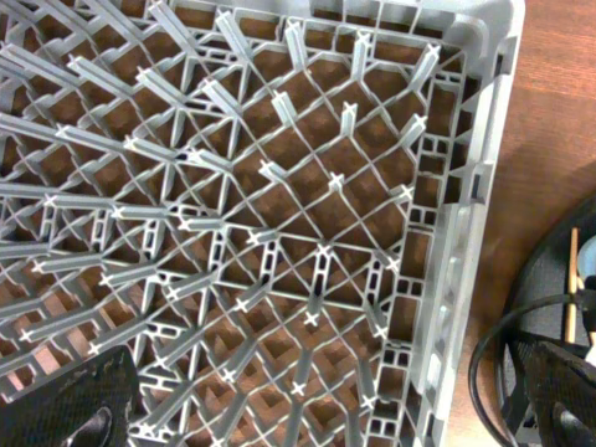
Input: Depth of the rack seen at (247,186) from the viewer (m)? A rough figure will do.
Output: 0.40 m
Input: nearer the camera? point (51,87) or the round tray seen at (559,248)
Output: the round tray seen at (559,248)
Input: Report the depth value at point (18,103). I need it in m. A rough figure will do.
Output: 0.43 m
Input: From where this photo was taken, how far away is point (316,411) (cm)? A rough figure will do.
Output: 39 cm
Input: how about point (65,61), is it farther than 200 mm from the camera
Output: yes
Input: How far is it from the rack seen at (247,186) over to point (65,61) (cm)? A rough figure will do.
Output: 22 cm
